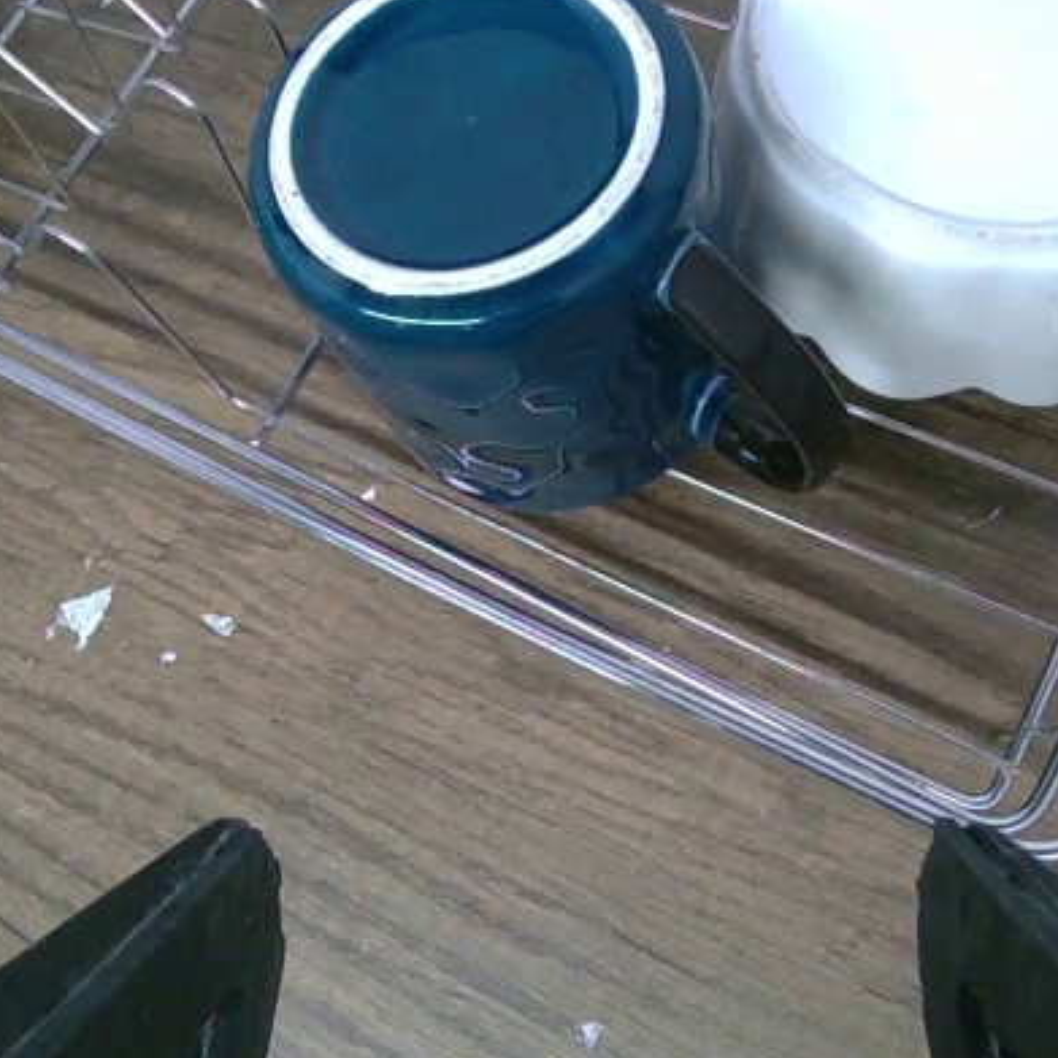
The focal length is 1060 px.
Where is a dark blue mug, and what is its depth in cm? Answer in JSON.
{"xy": [483, 161], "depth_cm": 18.0}
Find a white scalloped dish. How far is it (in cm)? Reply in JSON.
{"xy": [1024, 87], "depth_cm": 20.8}
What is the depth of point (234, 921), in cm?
8.9
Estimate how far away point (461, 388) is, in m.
0.187
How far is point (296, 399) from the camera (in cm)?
30.4
